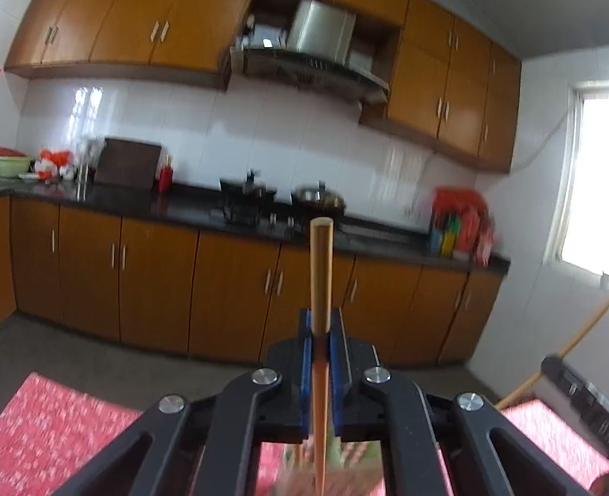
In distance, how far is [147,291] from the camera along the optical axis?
4.279ft

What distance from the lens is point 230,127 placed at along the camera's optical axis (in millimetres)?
1726

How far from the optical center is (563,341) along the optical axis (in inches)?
47.89

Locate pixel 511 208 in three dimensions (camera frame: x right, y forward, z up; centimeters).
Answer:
(149.1, 179.9, 28.5)

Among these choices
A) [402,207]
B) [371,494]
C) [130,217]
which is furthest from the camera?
[402,207]

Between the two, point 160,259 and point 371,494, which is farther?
point 160,259

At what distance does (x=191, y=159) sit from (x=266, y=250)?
84.0 cm

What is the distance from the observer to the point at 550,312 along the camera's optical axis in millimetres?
1349

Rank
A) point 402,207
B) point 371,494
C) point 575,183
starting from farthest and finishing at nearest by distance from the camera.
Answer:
point 402,207 > point 575,183 > point 371,494

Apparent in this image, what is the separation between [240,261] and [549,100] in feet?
7.588

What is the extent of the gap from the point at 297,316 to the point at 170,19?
5.701 ft

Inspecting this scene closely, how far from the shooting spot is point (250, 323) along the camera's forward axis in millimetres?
1461

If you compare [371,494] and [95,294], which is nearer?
[371,494]

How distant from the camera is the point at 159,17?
3.688 ft

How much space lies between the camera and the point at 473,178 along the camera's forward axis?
218.2cm

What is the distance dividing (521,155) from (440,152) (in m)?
0.642

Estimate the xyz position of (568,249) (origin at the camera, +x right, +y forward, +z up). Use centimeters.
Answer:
(167.9, 137.6, -2.0)

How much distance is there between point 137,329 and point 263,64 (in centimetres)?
153.6

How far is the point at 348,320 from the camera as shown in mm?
1572

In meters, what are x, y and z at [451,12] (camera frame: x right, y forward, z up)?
(0.988, 1.418, 1.627)

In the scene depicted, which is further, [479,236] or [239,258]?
[479,236]

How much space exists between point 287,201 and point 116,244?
107.6cm

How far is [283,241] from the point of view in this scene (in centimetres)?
139.0
